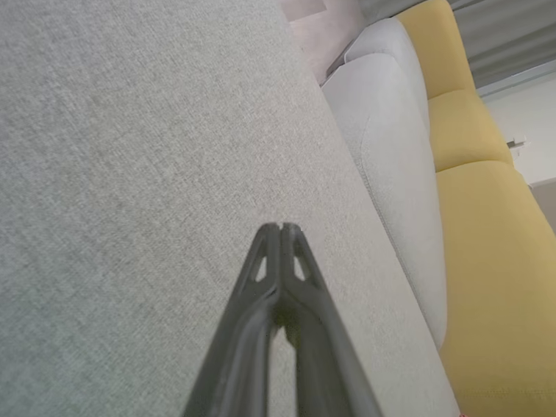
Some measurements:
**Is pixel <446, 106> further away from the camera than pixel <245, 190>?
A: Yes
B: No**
A

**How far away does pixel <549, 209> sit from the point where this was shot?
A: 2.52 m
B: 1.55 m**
B

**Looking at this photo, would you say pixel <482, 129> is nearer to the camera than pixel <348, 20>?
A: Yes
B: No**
A

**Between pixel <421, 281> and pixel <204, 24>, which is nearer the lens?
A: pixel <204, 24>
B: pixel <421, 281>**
A

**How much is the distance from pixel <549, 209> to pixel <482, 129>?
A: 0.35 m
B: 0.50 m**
B

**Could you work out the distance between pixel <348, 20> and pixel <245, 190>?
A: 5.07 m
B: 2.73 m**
B

